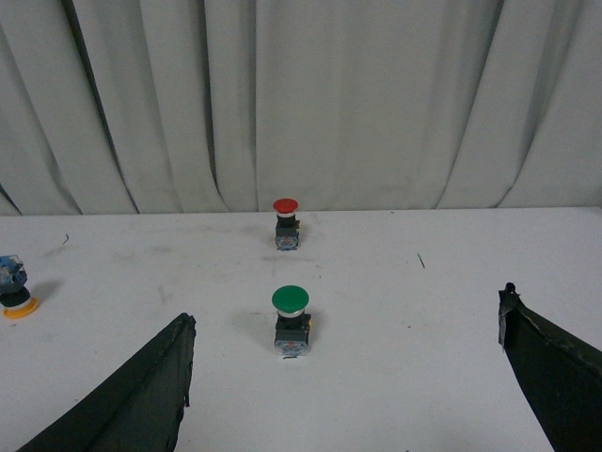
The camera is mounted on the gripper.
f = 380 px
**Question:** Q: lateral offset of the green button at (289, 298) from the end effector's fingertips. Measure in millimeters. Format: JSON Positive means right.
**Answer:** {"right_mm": -21}

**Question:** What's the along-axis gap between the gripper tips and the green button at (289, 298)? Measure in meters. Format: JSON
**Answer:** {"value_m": 0.222}

